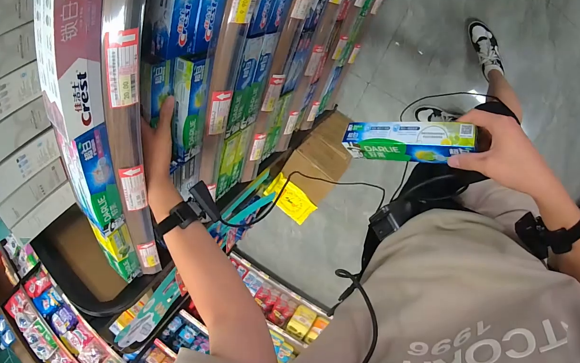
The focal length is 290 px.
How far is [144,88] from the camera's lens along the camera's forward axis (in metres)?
0.393

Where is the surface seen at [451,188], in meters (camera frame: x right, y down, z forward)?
(0.312, 0.012, 0.506)

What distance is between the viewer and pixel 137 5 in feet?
0.727

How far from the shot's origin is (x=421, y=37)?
101.6 centimetres

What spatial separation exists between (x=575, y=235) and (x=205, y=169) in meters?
0.652

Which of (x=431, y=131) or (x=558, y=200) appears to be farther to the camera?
(x=431, y=131)

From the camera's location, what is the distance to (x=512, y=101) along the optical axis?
0.636 metres

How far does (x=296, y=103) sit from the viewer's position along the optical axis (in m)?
0.879

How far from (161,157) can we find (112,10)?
0.256 m

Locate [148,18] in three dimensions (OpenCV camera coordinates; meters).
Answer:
(-0.196, -0.219, 0.318)

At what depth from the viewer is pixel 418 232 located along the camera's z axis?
1.325 feet

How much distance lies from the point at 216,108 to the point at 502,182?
17.93 inches

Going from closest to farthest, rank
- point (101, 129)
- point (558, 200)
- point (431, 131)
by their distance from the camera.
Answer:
point (558, 200), point (101, 129), point (431, 131)

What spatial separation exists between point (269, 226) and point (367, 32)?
1.486m

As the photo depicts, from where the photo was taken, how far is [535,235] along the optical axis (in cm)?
27.3

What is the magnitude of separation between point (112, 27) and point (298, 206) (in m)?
1.050

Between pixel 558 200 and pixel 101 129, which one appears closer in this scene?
pixel 558 200

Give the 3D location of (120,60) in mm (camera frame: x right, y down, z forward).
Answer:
(-183, -128, 255)

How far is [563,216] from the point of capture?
8.82 inches

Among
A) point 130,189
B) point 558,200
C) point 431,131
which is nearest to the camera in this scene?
point 558,200

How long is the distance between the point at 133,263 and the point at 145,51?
40.4 cm

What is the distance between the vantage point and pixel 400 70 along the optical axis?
1.149 metres
